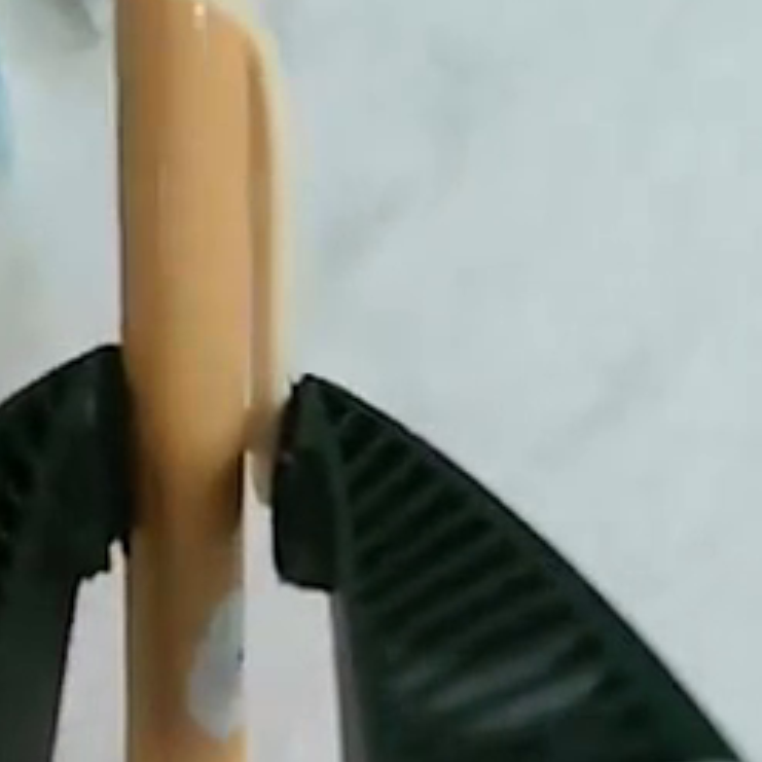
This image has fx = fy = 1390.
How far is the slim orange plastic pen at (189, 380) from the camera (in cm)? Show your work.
Real size ≈ 1.7 cm
Edge pixels: (125, 381), (285, 379)
Size in pixels = √((285 - 125)² + (381 - 379)²) = 160 px
Depth = focal length × real size / size in pixels = 1390 × 1.7 / 160 = 14.8 cm
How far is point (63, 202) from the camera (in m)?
0.224
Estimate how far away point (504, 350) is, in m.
0.233
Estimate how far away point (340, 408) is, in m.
0.133
